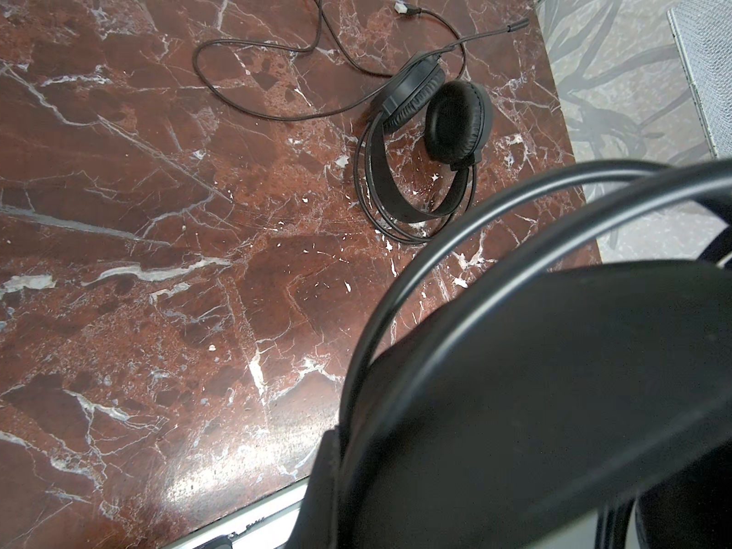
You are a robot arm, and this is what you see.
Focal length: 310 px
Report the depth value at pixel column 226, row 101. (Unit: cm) Estimated at 34.9 cm.
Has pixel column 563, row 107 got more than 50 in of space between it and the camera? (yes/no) no
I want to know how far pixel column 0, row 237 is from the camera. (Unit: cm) 24.4 cm from the camera.
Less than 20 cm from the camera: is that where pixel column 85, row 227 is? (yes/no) no
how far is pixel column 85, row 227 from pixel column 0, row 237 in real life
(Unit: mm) Looks like 57 mm.
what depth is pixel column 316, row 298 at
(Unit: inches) Maybe 14.4 in.
